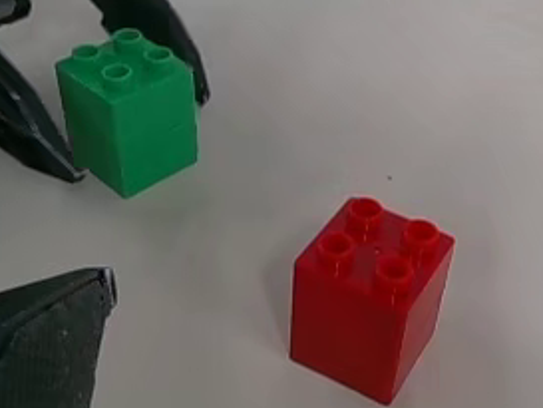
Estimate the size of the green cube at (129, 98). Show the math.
Physical size ≈ 5.0 cm
Edge pixels: (116, 33), (147, 187)
Size in pixels = √((147 - 116)² + (187 - 33)²) = 157 px
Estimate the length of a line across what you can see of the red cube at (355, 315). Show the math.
Physical size ≈ 4.7 cm
Edge pixels: (327, 374), (403, 217)
Size in pixels = √((403 - 327)² + (374 - 217)²) = 174 px
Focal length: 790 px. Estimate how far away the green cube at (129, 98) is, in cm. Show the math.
Distance from the camera = focal length · physical size / size in pixels = 790 · 5.0 / 157 = 25.2 cm
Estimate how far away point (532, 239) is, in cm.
26.0
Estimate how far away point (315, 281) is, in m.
0.193
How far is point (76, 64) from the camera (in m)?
0.244
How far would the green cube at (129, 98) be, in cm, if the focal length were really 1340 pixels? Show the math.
Distance from the camera = focal length · physical size / size in pixels = 1340 · 5.0 / 157 = 42.7 cm
